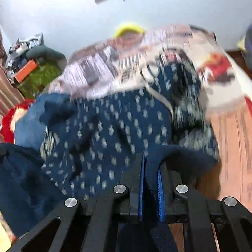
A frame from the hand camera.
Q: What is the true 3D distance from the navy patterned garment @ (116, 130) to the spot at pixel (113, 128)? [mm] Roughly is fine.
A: 7 millimetres or so.
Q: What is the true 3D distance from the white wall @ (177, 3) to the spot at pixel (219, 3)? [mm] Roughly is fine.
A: 376 millimetres or so.
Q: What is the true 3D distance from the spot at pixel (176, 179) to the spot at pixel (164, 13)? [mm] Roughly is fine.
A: 1458 millimetres or so.
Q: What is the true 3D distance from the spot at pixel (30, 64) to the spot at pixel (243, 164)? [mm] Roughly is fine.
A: 1841 millimetres or so.
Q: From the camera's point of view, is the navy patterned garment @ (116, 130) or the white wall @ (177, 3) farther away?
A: The white wall, it's more distant.
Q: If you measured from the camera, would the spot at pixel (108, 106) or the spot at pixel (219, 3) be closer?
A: The spot at pixel (108, 106) is closer to the camera.
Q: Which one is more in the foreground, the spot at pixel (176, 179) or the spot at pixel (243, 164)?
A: The spot at pixel (176, 179) is closer to the camera.
